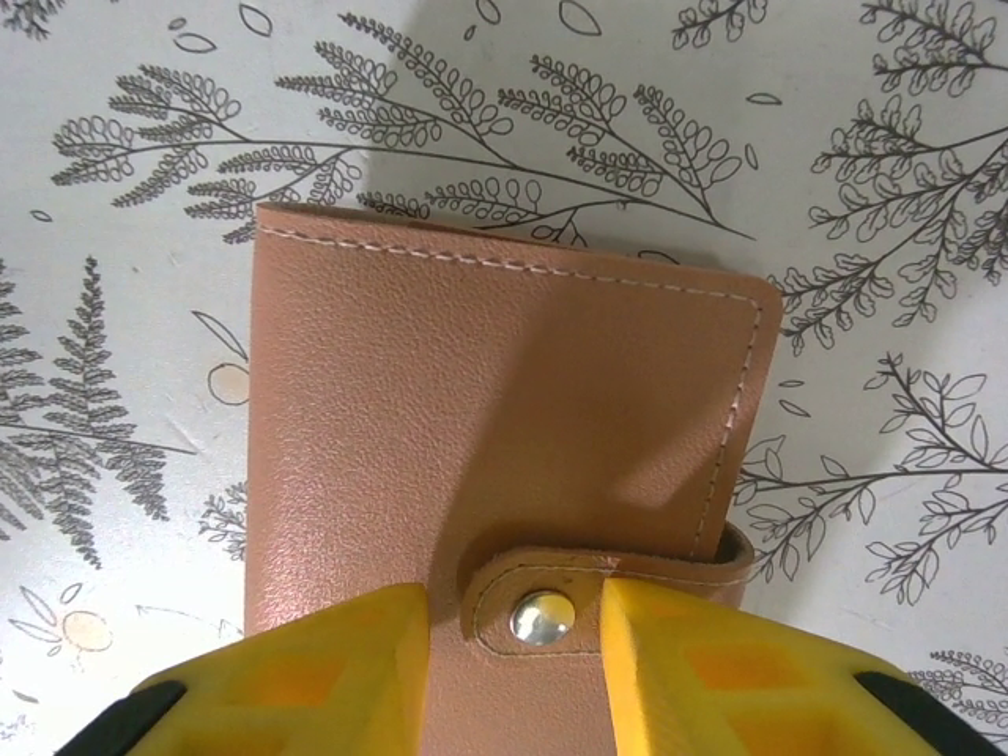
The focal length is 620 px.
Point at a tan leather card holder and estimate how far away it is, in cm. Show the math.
Position in the image: (495, 421)
Endpoints: (250, 467), (724, 522)
Size in the image = sqrt((724 - 250)**2 + (522 - 467)**2) = 477 px
Physical size ~ 7.0 cm
Distance = focal length * physical size / size in the image = 620 * 7.0 / 477 = 9.1 cm
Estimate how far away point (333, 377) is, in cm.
8.3
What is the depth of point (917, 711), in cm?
5.7
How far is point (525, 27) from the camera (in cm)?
8.9
